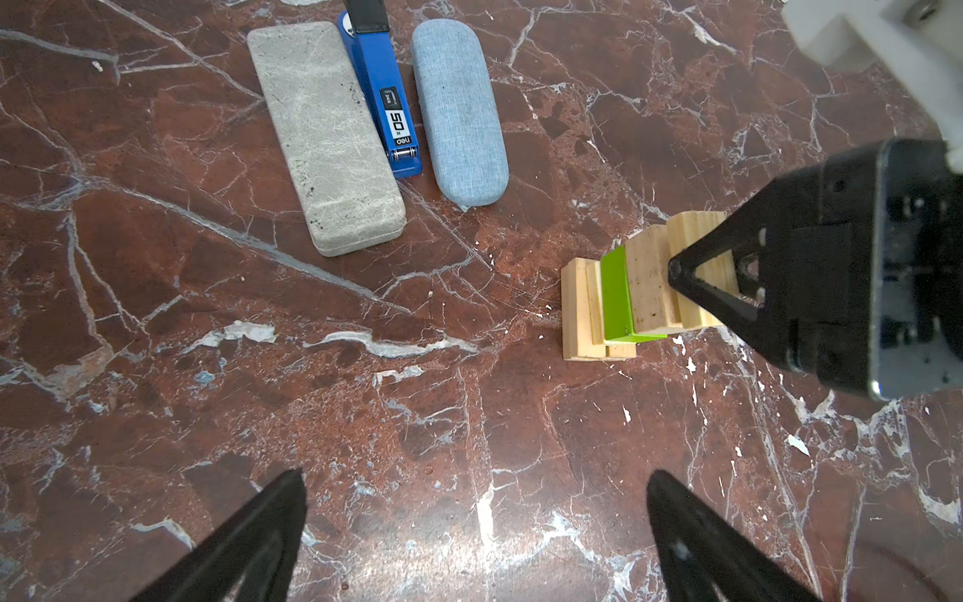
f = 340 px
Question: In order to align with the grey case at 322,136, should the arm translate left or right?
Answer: Left, that's it.

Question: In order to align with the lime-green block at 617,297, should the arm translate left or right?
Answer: Right, that's it.

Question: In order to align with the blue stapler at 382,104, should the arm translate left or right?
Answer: Left, that's it.

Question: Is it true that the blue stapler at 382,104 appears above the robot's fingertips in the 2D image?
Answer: Yes.

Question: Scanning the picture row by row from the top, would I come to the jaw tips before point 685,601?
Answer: Yes.

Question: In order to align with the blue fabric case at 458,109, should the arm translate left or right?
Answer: Left, that's it.

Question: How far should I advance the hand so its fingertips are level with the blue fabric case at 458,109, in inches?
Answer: Approx. 9.5 in.

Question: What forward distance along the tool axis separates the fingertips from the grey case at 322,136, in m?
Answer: Around 0.203 m to go.

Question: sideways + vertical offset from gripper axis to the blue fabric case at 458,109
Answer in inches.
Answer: Shift 0.5 in to the left and 3.7 in up.

